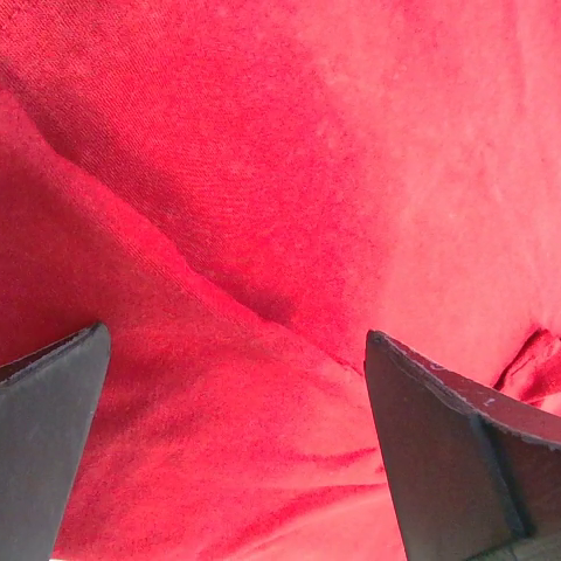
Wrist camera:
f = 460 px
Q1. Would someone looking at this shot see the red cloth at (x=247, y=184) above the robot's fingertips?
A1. Yes

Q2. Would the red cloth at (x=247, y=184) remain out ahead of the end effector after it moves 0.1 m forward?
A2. No

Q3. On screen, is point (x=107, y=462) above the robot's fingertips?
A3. No

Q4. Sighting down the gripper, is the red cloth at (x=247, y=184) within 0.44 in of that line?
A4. No

